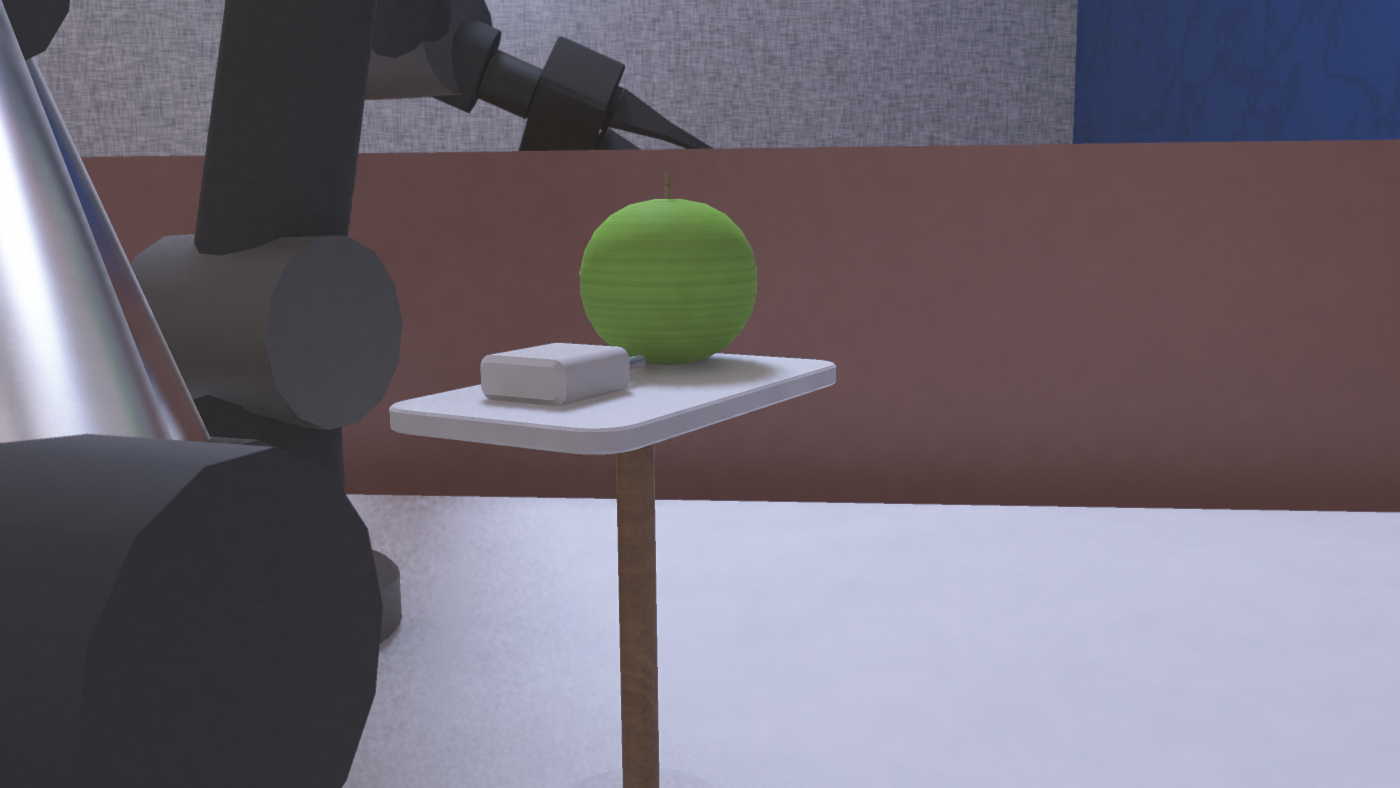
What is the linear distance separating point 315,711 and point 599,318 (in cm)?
28.1

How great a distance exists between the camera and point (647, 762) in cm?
49.3

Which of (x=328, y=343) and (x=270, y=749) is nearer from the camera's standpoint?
(x=270, y=749)

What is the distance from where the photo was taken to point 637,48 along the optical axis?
3834mm

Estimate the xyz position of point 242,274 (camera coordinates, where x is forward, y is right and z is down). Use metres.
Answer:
(0.642, -0.227, -0.059)

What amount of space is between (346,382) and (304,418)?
0.034 m

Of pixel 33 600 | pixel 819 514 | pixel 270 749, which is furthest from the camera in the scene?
pixel 819 514

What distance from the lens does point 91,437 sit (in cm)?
23.3

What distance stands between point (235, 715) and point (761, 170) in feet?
2.909

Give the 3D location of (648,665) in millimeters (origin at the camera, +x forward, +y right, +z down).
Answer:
(487, -19, 102)

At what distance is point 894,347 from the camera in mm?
1072

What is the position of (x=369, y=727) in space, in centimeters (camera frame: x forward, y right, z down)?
(59.5, -15.2, 15.3)

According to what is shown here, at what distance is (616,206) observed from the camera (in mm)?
1079

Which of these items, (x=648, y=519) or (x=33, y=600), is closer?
(x=33, y=600)

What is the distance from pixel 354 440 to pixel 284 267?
0.525 metres

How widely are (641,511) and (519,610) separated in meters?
0.304

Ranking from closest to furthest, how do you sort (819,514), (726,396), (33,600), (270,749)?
(33,600), (270,749), (726,396), (819,514)

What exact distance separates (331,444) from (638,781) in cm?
29.1

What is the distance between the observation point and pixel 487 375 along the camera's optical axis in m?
0.435

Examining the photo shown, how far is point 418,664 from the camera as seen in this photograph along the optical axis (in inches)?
26.48

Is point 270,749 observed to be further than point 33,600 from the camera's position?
Yes

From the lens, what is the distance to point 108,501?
0.203 meters

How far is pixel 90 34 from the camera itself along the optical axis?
11.865 ft
